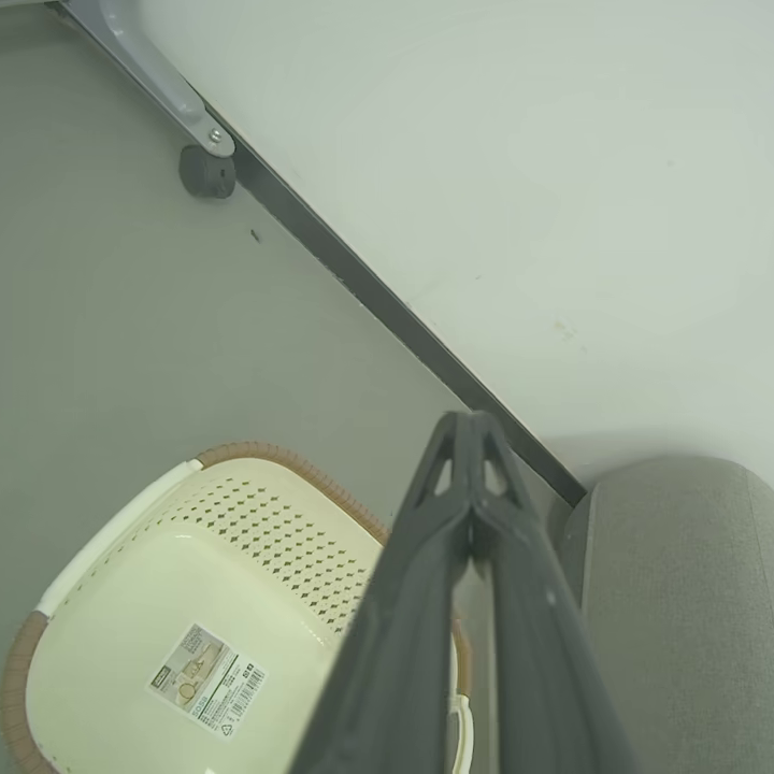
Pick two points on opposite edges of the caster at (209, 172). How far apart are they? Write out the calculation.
Real span ≈ 6.4 cm
Opposite edges: (178, 172), (234, 172)
Span in the image = 234 - 178 = 56 px
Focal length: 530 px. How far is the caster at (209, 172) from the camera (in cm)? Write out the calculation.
Depth = focal length * real span / span in the image = 530 * 6.4 / 56 = 60.6 cm
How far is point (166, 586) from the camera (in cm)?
44.7
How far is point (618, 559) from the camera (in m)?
0.70
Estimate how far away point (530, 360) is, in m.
0.76
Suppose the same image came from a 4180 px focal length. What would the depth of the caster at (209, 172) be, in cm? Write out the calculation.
Depth = focal length * real span / span in the image = 4180 * 6.4 / 56 = 477.7 cm
